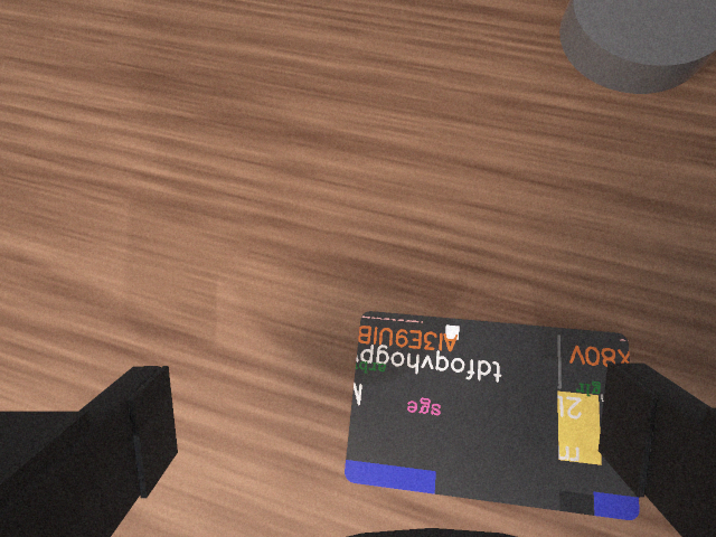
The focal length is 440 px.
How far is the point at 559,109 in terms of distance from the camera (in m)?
0.17

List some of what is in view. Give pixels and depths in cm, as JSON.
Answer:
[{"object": "card", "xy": [486, 413], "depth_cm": 13.7}, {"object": "cap", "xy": [639, 41], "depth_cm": 15.4}]

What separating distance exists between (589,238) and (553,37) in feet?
0.28

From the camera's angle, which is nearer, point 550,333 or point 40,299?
point 550,333

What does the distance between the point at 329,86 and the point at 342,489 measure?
0.491 ft

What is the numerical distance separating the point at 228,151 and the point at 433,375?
116mm

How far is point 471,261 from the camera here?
15.2 cm

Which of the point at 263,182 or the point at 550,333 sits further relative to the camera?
the point at 263,182

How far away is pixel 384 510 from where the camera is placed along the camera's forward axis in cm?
13.3

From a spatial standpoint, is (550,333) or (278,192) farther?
(278,192)

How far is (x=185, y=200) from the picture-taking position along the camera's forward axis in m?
0.17

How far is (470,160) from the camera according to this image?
0.16 metres

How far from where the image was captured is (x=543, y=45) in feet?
0.57

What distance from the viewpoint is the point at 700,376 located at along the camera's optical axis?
0.14 metres

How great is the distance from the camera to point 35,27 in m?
0.20

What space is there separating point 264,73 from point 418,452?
0.520 ft

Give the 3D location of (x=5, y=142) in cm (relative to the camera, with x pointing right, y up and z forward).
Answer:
(-15.0, 5.4, 18.6)

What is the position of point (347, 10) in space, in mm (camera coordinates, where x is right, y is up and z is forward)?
(-5, 112, 189)
